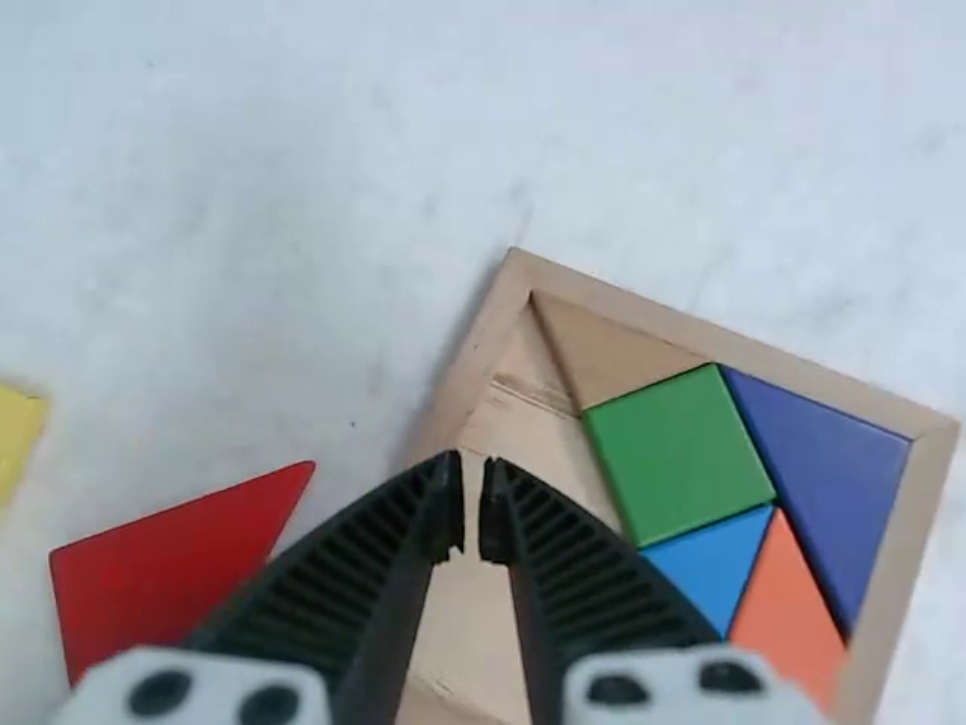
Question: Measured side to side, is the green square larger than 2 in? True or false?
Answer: false

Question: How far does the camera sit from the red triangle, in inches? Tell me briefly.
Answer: Depth: 6 in.

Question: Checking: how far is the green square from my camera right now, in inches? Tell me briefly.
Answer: Approximately 6 in.

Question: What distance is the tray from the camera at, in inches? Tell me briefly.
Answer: Close to 7 in.

